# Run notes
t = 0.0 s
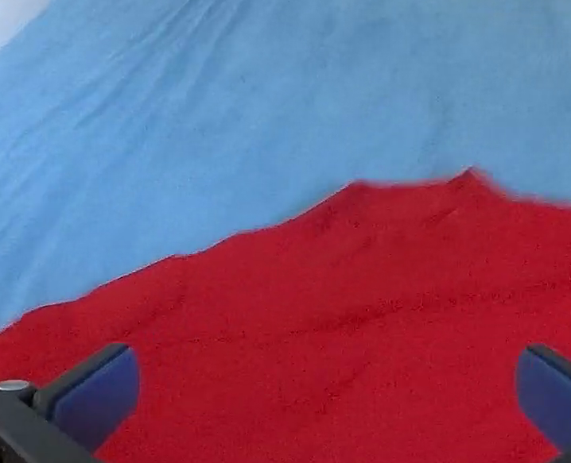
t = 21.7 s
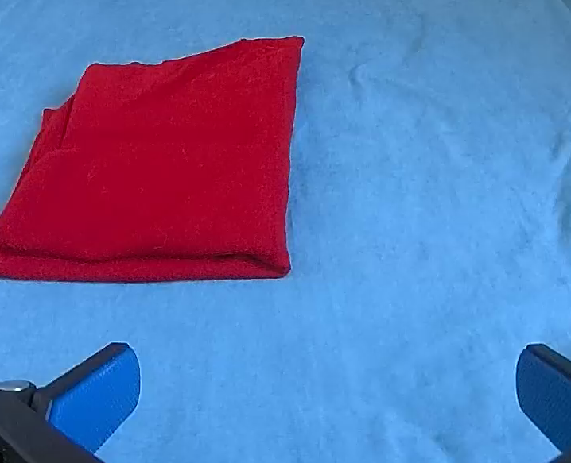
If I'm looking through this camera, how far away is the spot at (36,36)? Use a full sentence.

The depth at the spot at (36,36) is 78.2 centimetres.

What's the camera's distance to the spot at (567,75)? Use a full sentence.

From where the picture was taken, the spot at (567,75) is about 62.0 centimetres away.

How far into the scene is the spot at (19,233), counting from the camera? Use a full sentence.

The range from the camera to the spot at (19,233) is 46.5 centimetres.

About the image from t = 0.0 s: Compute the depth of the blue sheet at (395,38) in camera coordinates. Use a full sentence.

The depth of the blue sheet at (395,38) is 62.8 centimetres.

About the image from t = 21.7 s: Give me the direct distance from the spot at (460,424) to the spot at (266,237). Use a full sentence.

The 3D distance between the spot at (460,424) and the spot at (266,237) comes to 19.8 centimetres.

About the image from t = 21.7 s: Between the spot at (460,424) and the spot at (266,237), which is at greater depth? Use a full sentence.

Comparing the spot at (460,424) with the spot at (266,237), the object at greater depth is the spot at (266,237).

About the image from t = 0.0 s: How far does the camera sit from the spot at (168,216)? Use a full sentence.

The spot at (168,216) appears at a camera distance of 50.6 centimetres.

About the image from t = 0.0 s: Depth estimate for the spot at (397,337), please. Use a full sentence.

Measured from the camera, the spot at (397,337) is 34.8 centimetres away.

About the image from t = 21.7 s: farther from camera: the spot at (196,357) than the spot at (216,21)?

No

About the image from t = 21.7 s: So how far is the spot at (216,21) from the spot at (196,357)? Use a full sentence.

The vector from the spot at (216,21) to the spot at (196,357) has a length of 51.5 centimetres.

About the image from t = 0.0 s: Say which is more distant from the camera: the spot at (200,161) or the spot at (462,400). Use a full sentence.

Between the spot at (200,161) and the spot at (462,400), the object deeper in the scene is the spot at (200,161).

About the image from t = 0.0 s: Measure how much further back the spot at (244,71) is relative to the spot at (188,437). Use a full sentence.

Depth-wise, the spot at (244,71) exceeds the spot at (188,437) by 32.0 centimetres.

